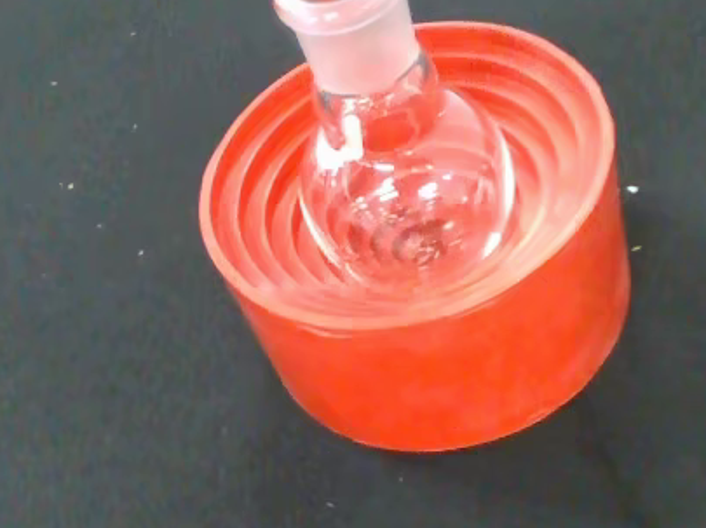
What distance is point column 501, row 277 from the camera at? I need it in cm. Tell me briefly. Point column 501, row 277 appears at a camera distance of 20.6 cm.
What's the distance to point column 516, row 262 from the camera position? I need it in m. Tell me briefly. Point column 516, row 262 is at a depth of 0.211 m.
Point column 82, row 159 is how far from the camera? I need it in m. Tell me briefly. The distance between the lens and point column 82, row 159 is 0.340 m.
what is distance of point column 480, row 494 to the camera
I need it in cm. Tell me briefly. Along the camera's viewing axis, point column 480, row 494 is 23.4 cm out.
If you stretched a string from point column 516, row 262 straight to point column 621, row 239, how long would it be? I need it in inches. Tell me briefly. The estimated distance from point column 621, row 239 to point column 516, row 262 is 1.6 in.
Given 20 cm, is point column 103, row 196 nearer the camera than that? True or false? False.
